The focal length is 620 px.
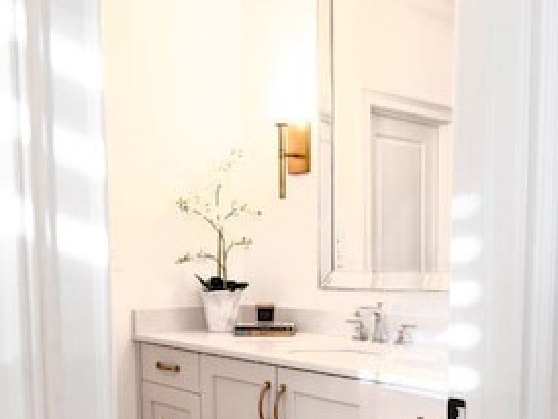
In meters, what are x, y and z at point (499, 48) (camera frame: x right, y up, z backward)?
(0.41, 0.29, -1.17)

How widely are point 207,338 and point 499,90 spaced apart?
172 centimetres

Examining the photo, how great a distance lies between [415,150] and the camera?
7.96 feet

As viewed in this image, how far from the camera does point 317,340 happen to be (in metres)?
2.52

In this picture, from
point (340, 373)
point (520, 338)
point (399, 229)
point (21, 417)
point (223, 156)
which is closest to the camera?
point (21, 417)

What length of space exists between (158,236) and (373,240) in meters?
0.96

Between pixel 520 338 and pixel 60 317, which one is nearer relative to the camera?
pixel 60 317

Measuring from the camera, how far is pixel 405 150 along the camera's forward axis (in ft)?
8.06

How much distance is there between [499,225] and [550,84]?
271 millimetres

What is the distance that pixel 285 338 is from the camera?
2564 millimetres

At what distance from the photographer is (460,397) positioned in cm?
118

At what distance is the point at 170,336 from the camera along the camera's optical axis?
2.60 meters

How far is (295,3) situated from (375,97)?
0.62 meters

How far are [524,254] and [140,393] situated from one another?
1978 millimetres

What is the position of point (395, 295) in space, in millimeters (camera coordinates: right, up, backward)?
(456, -342, -2386)

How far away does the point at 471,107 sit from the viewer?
3.92 ft

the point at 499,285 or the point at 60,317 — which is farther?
the point at 499,285

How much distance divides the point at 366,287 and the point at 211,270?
812 millimetres

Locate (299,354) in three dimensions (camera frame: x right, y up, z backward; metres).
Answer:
(0.07, -0.52, -2.13)

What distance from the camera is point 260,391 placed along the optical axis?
2.07 metres

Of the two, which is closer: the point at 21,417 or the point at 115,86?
the point at 21,417

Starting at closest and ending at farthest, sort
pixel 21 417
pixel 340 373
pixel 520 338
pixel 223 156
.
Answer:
pixel 21 417, pixel 520 338, pixel 340 373, pixel 223 156

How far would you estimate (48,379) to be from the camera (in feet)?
2.04
